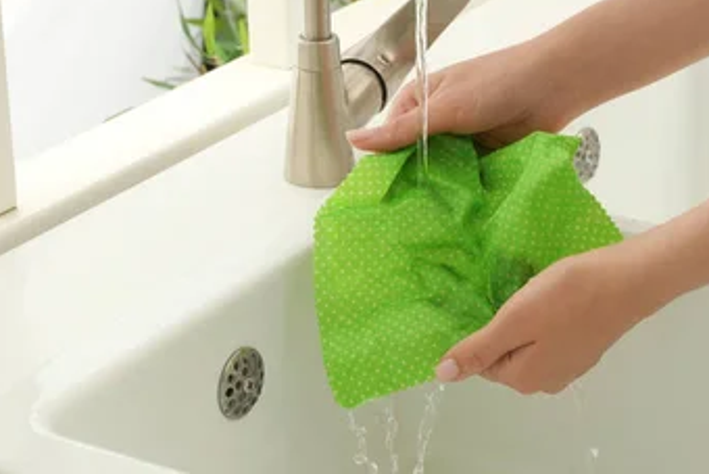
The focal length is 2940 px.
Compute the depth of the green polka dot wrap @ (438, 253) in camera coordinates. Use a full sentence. From where the picture was taken, the green polka dot wrap @ (438, 253) is about 72.1 inches away.
